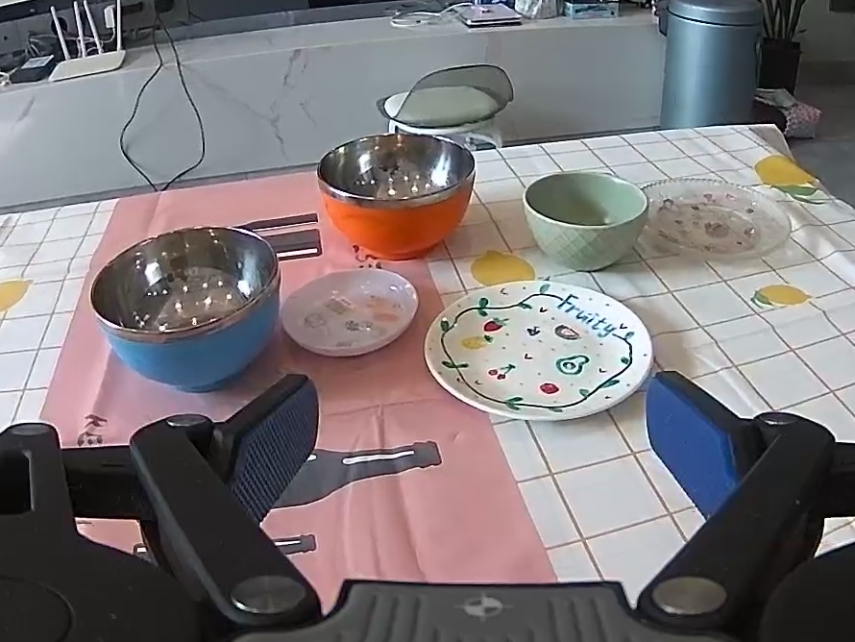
[request] Suppose the blue bowl at <197, 300> gets flicked horizontally so it crosses the whole picture before leaving. Does it go right or left?
[reply] right
[request] If the robot turns its camera a little to the left, does the blue bowl at <197, 300> move toward the middle of the view?
[reply] yes
